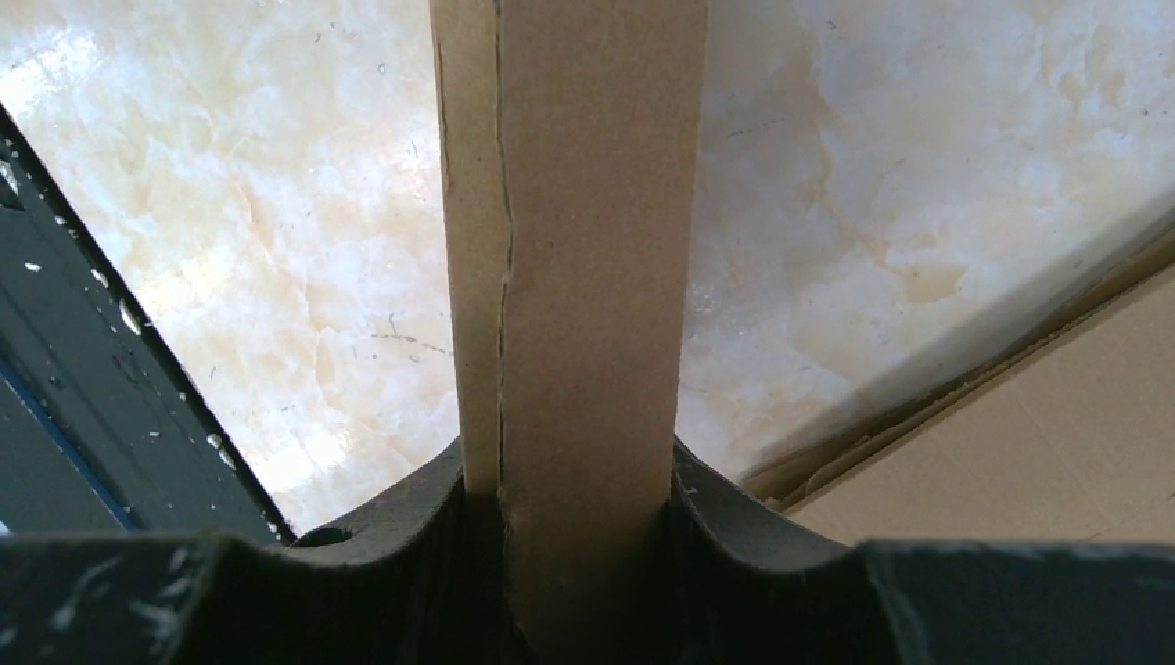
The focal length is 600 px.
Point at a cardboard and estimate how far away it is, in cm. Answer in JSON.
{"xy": [568, 76], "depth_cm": 6.9}
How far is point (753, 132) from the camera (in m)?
0.19
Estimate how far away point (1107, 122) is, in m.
0.18
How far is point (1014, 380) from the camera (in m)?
0.18
